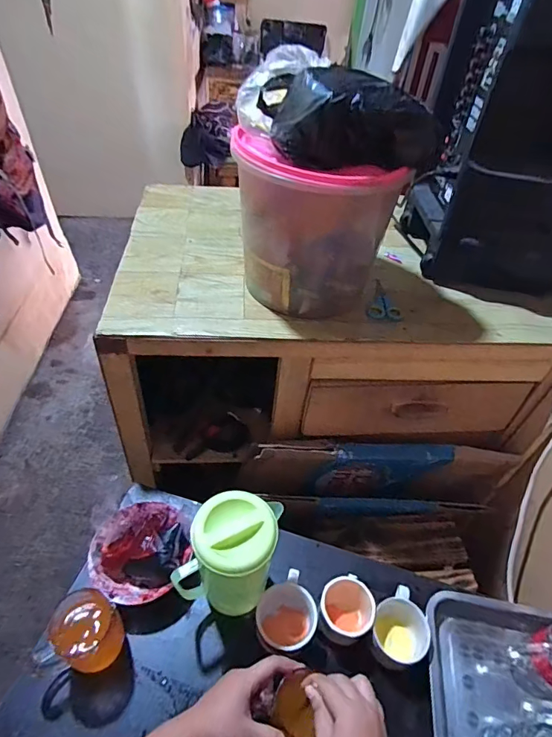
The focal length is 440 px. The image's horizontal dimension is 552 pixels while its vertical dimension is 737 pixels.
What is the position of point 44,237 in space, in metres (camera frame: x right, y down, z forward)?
(-0.909, -0.515, 1.730)

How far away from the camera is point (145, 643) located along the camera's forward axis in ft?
2.061

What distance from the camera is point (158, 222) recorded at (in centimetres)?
88.8

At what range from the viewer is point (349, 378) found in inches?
29.51

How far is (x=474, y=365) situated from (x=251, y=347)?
0.367 metres

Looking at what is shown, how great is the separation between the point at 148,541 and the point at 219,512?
0.162 meters

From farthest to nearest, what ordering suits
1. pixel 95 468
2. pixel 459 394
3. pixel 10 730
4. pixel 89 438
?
pixel 89 438 > pixel 95 468 > pixel 459 394 > pixel 10 730

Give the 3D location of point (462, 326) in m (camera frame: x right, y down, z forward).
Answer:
(0.308, -0.069, 0.728)

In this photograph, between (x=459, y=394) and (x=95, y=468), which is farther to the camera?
(x=95, y=468)

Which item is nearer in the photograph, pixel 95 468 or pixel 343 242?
pixel 343 242

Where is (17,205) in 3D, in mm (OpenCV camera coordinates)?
(-832, -525, 1419)

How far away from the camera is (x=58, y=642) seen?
0.546 metres

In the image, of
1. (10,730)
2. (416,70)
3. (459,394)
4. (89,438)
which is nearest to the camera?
(10,730)

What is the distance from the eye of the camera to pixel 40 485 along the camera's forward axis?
4.976 feet

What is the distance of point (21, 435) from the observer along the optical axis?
1.592 meters

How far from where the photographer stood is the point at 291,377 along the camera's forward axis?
73.9 cm

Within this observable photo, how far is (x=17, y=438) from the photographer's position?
62.07 inches

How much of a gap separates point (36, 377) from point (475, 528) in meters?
1.684

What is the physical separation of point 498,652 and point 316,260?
2.141 feet

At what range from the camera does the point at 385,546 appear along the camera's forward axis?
2.880 feet

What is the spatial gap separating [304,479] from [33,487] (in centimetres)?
111.5

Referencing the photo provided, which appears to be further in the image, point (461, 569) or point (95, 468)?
point (95, 468)

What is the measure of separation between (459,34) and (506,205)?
0.971 ft
